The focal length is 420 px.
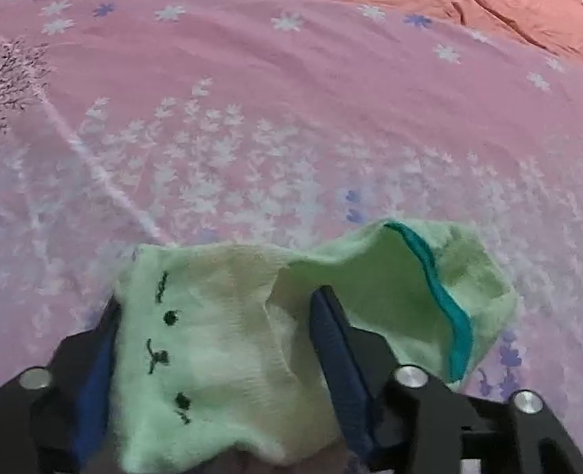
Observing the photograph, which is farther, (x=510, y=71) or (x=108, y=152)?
(x=510, y=71)

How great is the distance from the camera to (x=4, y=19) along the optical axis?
8.53 inches

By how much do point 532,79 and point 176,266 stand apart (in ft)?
0.91

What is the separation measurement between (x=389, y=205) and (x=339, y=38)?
5.08 inches

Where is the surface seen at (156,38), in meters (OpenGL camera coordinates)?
(-0.076, 0.115, -0.211)

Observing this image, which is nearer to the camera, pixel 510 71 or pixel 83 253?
pixel 83 253

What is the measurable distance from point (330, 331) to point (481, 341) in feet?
0.18

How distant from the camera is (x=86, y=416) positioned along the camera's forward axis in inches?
2.76

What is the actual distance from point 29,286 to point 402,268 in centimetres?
12.3

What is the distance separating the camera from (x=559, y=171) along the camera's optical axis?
19.6cm

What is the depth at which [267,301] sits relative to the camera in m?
0.12

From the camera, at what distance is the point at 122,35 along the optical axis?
211 millimetres

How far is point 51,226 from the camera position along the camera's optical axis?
13.5 cm

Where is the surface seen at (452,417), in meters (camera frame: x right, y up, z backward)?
(0.032, -0.034, -0.069)

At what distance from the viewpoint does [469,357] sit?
0.12m

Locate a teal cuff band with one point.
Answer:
(447, 305)

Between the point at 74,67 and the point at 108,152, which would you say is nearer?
the point at 108,152

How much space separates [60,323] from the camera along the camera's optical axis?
0.12 m
